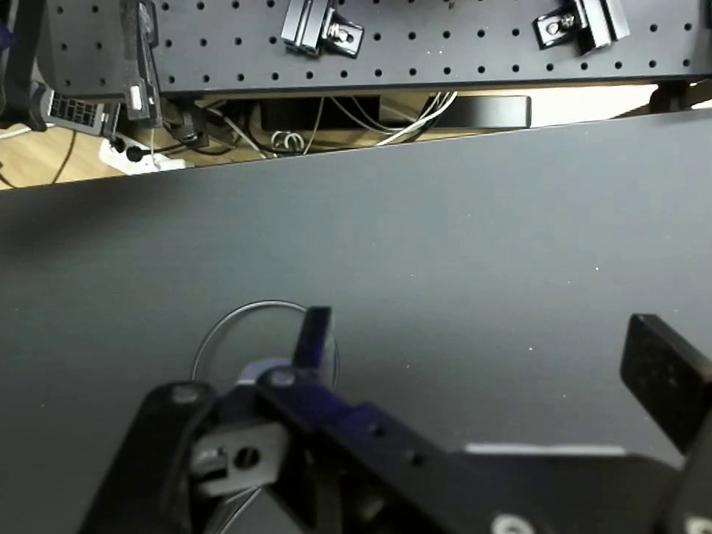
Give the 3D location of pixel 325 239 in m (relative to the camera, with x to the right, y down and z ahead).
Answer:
(-0.028, -0.026, 0.521)

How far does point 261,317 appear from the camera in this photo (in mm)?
534

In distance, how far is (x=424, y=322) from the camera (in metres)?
0.529

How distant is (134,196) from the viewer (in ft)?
1.712

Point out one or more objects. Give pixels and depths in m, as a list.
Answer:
- table [495,222]: 0.512 m

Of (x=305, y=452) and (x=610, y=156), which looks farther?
(x=610, y=156)

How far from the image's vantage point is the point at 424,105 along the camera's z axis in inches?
48.34

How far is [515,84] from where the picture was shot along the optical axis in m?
0.490

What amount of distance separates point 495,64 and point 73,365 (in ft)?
1.612

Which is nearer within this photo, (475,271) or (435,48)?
(435,48)

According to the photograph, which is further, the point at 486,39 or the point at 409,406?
the point at 409,406

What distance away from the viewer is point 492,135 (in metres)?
0.500

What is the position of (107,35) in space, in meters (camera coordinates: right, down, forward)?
(-0.218, -0.204, 0.491)

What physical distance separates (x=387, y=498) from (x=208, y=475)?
44 millimetres

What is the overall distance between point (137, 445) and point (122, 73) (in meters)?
0.480

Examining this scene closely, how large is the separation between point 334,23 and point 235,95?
0.370 ft

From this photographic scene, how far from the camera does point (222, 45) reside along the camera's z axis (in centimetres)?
48.9

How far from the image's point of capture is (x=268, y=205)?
518mm
